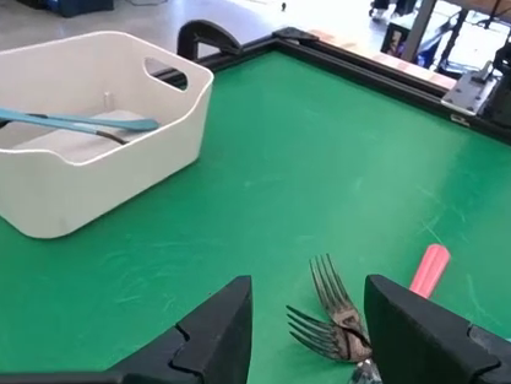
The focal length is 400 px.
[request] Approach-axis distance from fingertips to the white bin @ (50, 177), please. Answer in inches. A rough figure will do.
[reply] 6 in
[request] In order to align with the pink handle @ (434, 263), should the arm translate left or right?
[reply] right
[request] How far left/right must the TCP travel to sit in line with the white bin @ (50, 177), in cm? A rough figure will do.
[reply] left by 15 cm
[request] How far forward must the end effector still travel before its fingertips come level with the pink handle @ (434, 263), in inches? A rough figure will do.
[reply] 8 in
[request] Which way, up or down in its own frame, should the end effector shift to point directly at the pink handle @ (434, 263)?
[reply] down
